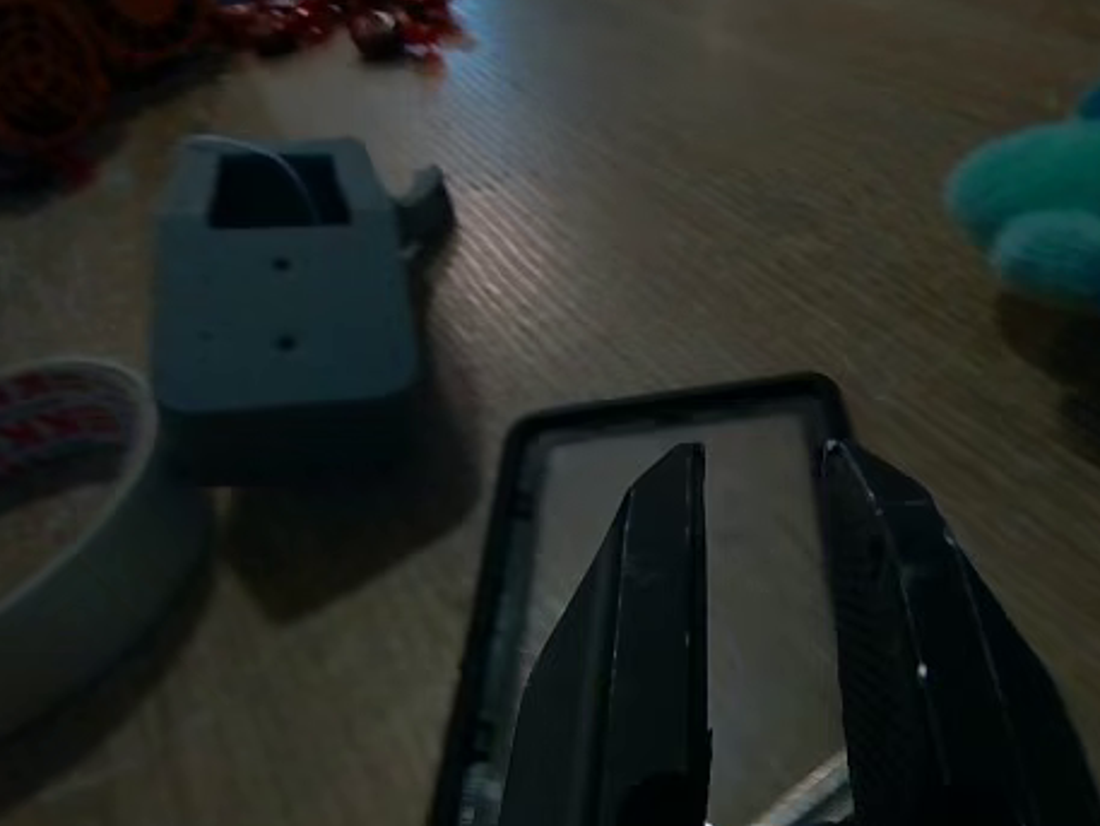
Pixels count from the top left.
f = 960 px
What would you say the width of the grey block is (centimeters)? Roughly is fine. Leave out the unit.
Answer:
5
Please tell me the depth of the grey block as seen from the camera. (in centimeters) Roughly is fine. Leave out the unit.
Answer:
18
